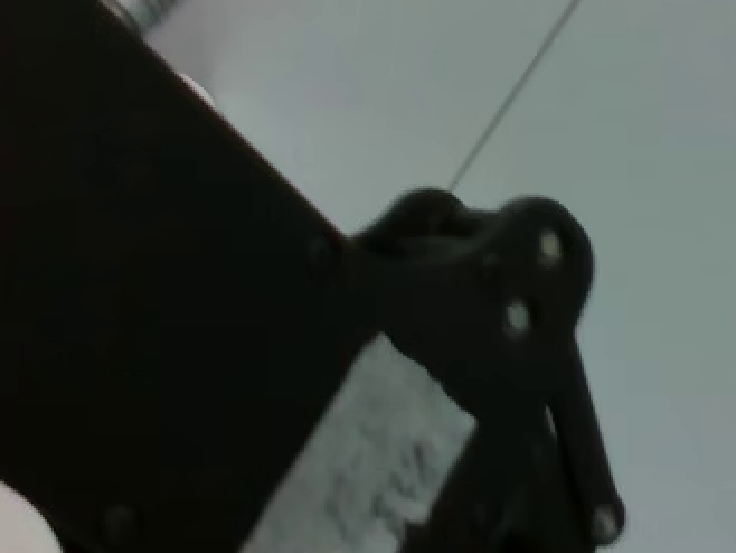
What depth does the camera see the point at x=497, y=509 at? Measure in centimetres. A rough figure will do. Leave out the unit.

18

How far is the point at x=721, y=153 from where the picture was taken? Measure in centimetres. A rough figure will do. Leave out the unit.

44

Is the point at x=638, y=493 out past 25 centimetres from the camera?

Yep

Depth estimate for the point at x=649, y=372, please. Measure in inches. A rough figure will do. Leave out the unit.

18

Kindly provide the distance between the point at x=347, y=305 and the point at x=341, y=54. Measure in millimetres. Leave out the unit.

491

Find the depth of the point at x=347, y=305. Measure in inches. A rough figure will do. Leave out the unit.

6

